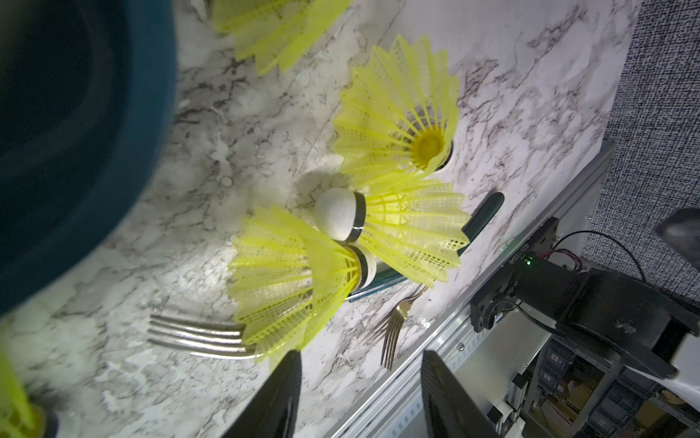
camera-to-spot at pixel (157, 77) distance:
8.3cm
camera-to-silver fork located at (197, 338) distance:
12.5cm
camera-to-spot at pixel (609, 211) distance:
49.7cm
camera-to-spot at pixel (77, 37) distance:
7.0cm
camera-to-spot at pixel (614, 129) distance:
43.0cm
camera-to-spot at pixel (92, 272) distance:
9.3cm
